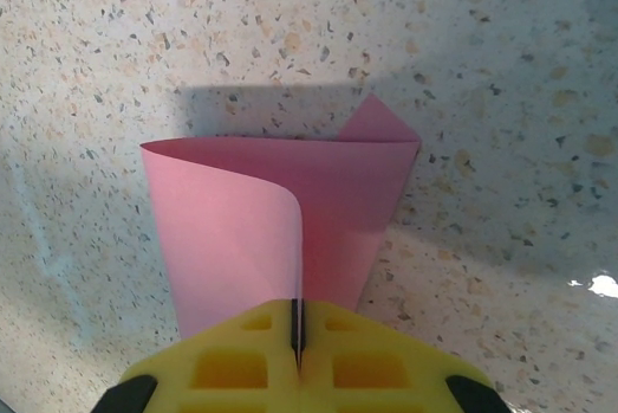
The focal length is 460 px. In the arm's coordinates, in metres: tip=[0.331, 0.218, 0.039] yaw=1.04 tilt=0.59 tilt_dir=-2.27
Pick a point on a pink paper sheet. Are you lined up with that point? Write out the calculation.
Pink paper sheet: pixel (264, 220)
Where the gripper would land: (366, 254)
Gap right in the picture ~ -0.029 m
Gap up in the picture ~ 0.004 m
Picture right, in the arm's axes = (cos(yaw), sin(yaw)) = (cos(1.04), sin(1.04)) = (0.506, 0.862)
Picture up, in the arm's axes = (-sin(yaw), cos(yaw)) = (-0.862, 0.506)
Move = gap right * picture right + gap up * picture up = -0.029 * (0.506, 0.862) + 0.004 * (-0.862, 0.506) = (-0.018, -0.023) m
New position = tip + move = (0.331, 0.218) + (-0.018, -0.023) = (0.313, 0.195) m
Length of the move = sqrt((-0.018)**2 + (-0.023)**2) = 0.029 m
Lined up (within 0.02 m)? 0.029 >= 0.02, so no
